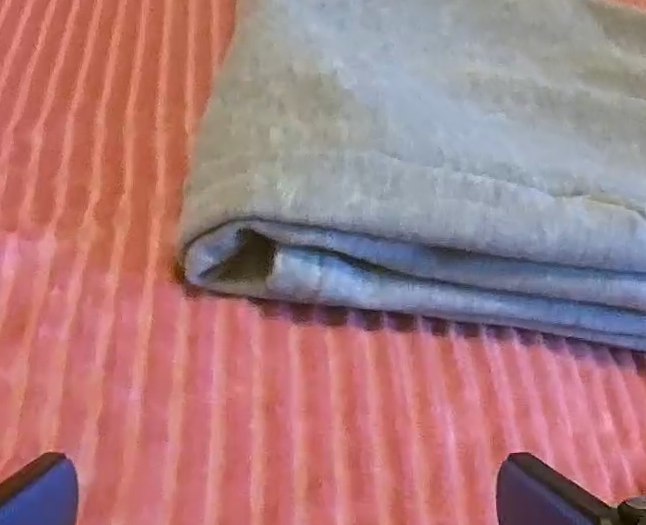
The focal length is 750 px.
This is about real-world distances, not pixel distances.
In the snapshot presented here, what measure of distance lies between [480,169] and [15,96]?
0.205 meters

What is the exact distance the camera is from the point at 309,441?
226mm

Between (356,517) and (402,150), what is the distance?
123 millimetres

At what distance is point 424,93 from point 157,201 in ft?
0.379

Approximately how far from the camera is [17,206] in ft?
0.878

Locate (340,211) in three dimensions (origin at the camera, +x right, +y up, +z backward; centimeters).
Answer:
(0.6, 1.6, -23.8)

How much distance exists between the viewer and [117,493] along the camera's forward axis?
0.201 metres

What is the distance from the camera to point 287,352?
0.248 meters

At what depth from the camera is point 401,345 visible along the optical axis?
26.0 cm

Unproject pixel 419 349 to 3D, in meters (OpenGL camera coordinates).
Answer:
(0.034, -0.030, -0.261)

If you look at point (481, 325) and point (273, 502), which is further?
point (481, 325)

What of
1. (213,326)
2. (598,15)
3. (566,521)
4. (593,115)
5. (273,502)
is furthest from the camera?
(598,15)

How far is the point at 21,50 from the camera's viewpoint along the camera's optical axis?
0.337 metres

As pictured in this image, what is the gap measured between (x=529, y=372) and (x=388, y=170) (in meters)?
0.092

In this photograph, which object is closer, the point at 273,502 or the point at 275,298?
the point at 273,502

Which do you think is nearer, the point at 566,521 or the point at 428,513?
the point at 566,521

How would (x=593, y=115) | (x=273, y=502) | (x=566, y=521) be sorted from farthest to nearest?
(x=593, y=115)
(x=273, y=502)
(x=566, y=521)

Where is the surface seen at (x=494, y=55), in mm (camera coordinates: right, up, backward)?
(85, 103, -357)

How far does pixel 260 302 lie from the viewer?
0.261 m

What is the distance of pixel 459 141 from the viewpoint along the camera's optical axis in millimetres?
271

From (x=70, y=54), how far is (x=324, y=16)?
0.410 feet

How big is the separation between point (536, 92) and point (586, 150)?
0.124 ft

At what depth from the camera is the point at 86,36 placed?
0.356 m
